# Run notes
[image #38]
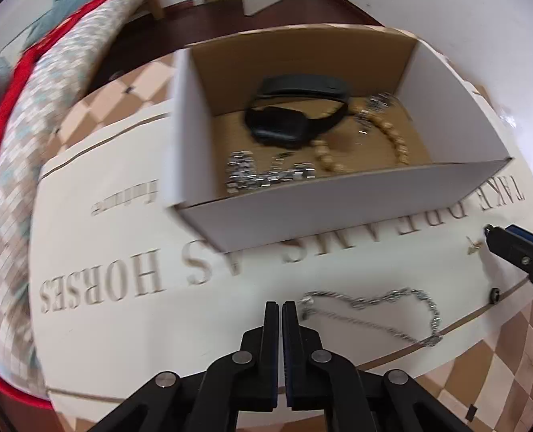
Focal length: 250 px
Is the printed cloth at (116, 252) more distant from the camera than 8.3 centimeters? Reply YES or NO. YES
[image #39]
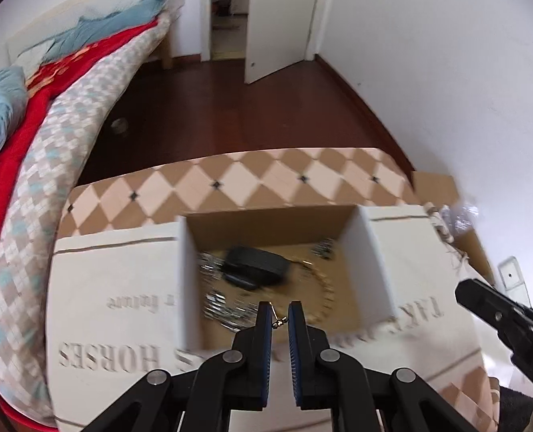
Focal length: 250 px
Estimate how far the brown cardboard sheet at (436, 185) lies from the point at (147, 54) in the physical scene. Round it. 134 centimeters
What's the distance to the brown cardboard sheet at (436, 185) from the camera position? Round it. 69 centimeters
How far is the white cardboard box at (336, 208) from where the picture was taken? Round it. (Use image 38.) 11 centimeters
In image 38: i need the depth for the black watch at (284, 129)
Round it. 16 centimeters
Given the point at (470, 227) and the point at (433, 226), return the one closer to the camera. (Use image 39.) the point at (433, 226)
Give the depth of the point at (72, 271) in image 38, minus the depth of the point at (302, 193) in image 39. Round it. -18 centimeters
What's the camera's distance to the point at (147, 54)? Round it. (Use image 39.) 88 centimeters
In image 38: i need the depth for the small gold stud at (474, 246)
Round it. 14 centimeters
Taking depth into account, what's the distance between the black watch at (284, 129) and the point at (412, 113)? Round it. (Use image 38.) 12 centimeters
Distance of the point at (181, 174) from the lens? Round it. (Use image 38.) 9 centimeters
